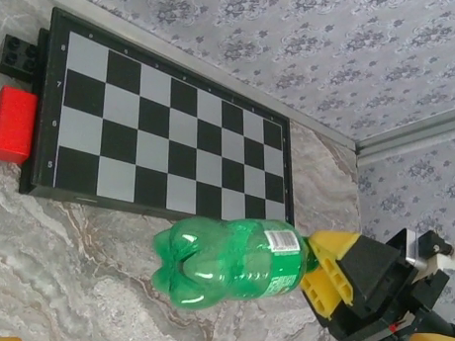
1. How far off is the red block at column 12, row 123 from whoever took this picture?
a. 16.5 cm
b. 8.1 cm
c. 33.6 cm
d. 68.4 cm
c
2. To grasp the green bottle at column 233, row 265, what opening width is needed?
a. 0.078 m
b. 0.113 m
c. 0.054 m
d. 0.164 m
c
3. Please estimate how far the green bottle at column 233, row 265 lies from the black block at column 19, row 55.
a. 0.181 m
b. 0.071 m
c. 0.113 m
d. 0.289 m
d
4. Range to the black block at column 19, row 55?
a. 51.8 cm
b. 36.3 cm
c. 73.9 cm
b
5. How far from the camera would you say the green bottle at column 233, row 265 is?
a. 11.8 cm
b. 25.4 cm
b
